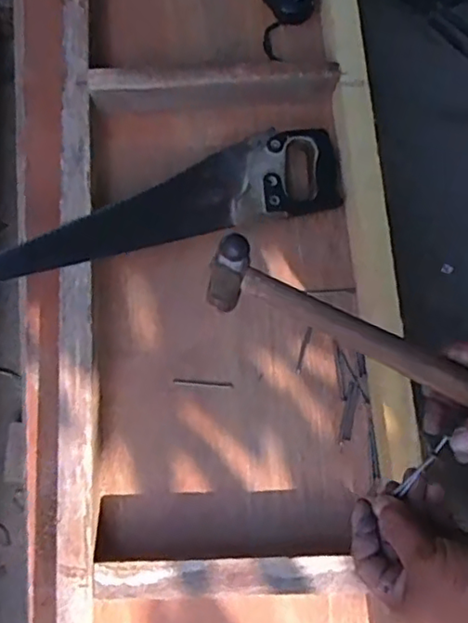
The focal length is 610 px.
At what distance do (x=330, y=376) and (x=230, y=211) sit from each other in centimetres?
24.3

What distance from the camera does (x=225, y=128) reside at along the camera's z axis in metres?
0.83

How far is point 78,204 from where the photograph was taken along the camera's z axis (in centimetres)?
74.5

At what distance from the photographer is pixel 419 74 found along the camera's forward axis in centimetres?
129.2

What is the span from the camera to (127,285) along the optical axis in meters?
0.78

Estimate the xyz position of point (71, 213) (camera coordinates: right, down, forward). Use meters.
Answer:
(-0.203, -0.123, 0.746)

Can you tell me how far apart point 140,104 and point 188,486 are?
49.3 cm

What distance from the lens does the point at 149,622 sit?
26.36 inches

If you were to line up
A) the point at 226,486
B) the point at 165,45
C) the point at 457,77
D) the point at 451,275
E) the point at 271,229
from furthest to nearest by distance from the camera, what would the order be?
1. the point at 457,77
2. the point at 451,275
3. the point at 165,45
4. the point at 271,229
5. the point at 226,486

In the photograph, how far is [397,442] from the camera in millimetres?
696

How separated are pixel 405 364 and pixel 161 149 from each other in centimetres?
51.6

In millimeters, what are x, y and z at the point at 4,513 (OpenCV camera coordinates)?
(-405, 357, 1044)

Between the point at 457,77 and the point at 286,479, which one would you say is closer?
the point at 286,479

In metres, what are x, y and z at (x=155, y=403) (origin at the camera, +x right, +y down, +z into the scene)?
(-0.095, 0.111, 0.727)

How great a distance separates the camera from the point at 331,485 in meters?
0.71

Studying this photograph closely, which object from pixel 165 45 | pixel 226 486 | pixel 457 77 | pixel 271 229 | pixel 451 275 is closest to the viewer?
pixel 226 486

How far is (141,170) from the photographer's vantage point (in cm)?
83.5

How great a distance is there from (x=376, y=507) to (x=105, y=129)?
584mm

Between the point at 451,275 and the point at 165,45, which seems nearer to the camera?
the point at 165,45

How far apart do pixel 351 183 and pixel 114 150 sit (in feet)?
1.05

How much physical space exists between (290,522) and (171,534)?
13.9 centimetres

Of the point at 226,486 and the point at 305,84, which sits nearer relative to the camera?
the point at 226,486

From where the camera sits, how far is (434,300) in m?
1.08
